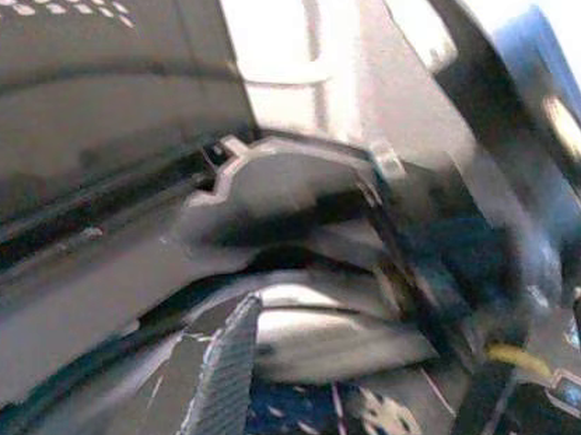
Relative to the camera, pixel (x=195, y=351) sits at a depth of 86 mm.
For pixel (x=276, y=46) versus pixel (x=212, y=358), the deeper object is pixel (x=276, y=46).
In camera coordinates, pixel (x=13, y=48) has a depth of 383 mm.
From the viewpoint of this photo, pixel (x=27, y=107) is 400 mm away.
A straight line from pixel (x=195, y=351) to pixel (x=212, y=358) would be 3 mm long.
From the lens, pixel (x=13, y=172) is about 404 mm away.
In the real scene, pixel (x=9, y=129) and pixel (x=276, y=46) are separated by 234 mm, point to point.
distance from pixel (x=13, y=48) to pixel (x=13, y=172) is roughly 81 mm
